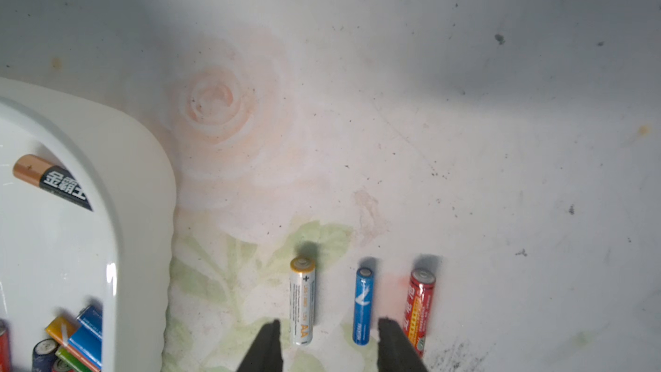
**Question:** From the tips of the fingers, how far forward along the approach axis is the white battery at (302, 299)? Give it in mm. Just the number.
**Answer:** 63

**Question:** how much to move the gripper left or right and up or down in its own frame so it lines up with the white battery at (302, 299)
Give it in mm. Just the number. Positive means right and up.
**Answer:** [-11, -62]

